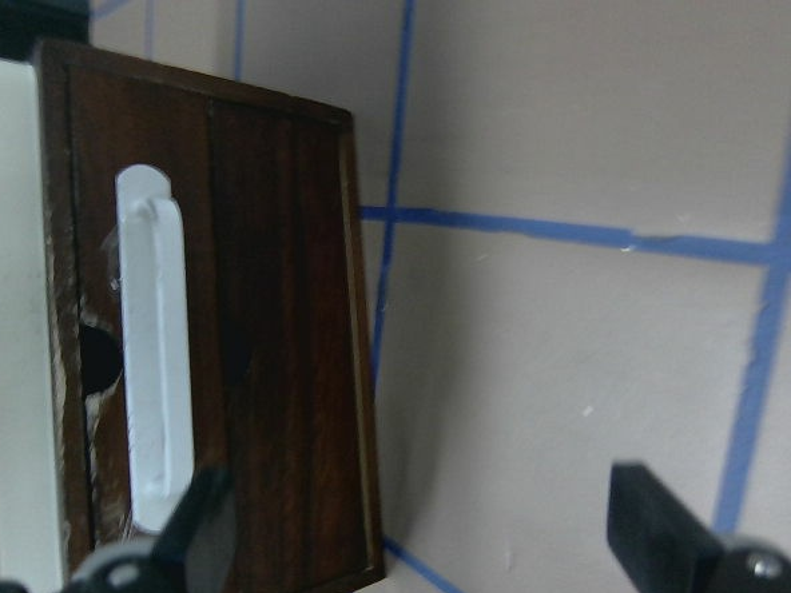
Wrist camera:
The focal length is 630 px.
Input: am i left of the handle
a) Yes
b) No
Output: b
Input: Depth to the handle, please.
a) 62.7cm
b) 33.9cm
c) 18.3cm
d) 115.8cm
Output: b
